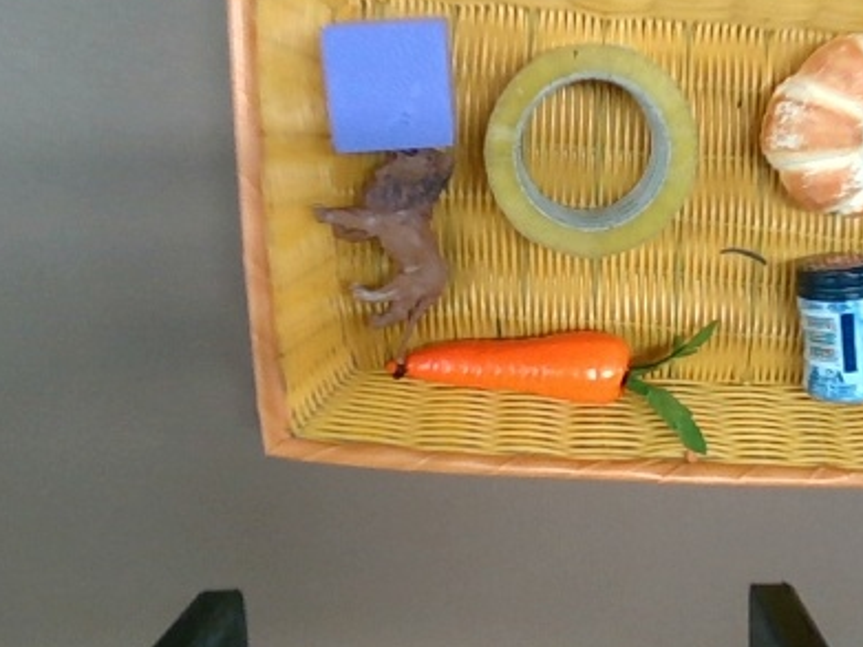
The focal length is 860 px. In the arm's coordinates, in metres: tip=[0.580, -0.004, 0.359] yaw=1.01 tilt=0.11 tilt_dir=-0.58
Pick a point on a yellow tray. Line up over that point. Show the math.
Yellow tray: at (725, 9)
Where the gripper would land: (533, 255)
Error right in the image ≈ 0.107 m
Error up in the image ≈ 0.137 m
Image right, in the arm's axes = (cos(yaw), sin(yaw)) = (cos(1.01), sin(1.01)) = (0.532, 0.847)
Image up, in the arm's axes = (-sin(yaw), cos(yaw)) = (-0.847, 0.532)
Move = error right × image right + error up × image up = 0.107 × (0.532, 0.847) + 0.137 × (-0.847, 0.532) = (-0.059, 0.164) m
New position = tip + move = (0.580, -0.004) + (-0.059, 0.164) = (0.521, 0.160) m
Length of the move = √((-0.059)² + 0.164²) = 0.174 m
Lined up before moving (within 0.02 m)? 0.174 ≥ 0.02, so no
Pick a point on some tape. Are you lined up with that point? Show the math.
Tape: at (583, 230)
Where the gripper would land: (533, 255)
Error right in the image ≈ 0.028 m
Error up in the image ≈ 0.021 m
Image right, in the arm's axes = (cos(yaw), sin(yaw)) = (cos(1.01), sin(1.01)) = (0.532, 0.847)
Image up, in the arm's axes = (-sin(yaw), cos(yaw)) = (-0.847, 0.532)
Move = error right × image right + error up × image up = 0.028 × (0.532, 0.847) + 0.021 × (-0.847, 0.532) = (-0.003, 0.035) m
New position = tip + move = (0.580, -0.004) + (-0.003, 0.035) = (0.577, 0.031) m
Length of the move = √((-0.003)² + 0.035²) = 0.035 m
Lined up (within 0.02 m)? 0.035 ≥ 0.02, so no
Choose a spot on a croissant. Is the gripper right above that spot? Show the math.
Croissant: at (824, 113)
Where the gripper would land: (533, 255)
Error right in the image ≈ 0.154 m
Error up in the image ≈ 0.082 m
Image right, in the arm's axes = (cos(yaw), sin(yaw)) = (cos(1.01), sin(1.01)) = (0.532, 0.847)
Image up, in the arm's axes = (-sin(yaw), cos(yaw)) = (-0.847, 0.532)
Move = error right × image right + error up × image up = 0.154 × (0.532, 0.847) + 0.082 × (-0.847, 0.532) = (0.012, 0.174) m
New position = tip + move = (0.580, -0.004) + (0.012, 0.174) = (0.592, 0.170) m
Length of the move = √(0.012² + 0.174²) = 0.174 m
Lined up (within 0.02 m)? 0.174 ≥ 0.02, so no
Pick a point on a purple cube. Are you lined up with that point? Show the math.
Purple cube: at (382, 65)
Where the gripper would land: (533, 255)
Error right in the image ≈ -0.069 m
Error up in the image ≈ 0.108 m
Image right, in the arm's axes = (cos(yaw), sin(yaw)) = (cos(1.01), sin(1.01)) = (0.532, 0.847)
Image up, in the arm's axes = (-sin(yaw), cos(yaw)) = (-0.847, 0.532)
Move = error right × image right + error up × image up = -0.069 × (0.532, 0.847) + 0.108 × (-0.847, 0.532) = (-0.128, -0.001) m
New position = tip + move = (0.580, -0.004) + (-0.128, -0.001) = (0.452, -0.005) m
Length of the move = √((-0.128)² + (-0.001)²) = 0.128 m
Lined up (within 0.02 m)? 0.128 ≥ 0.02, so no
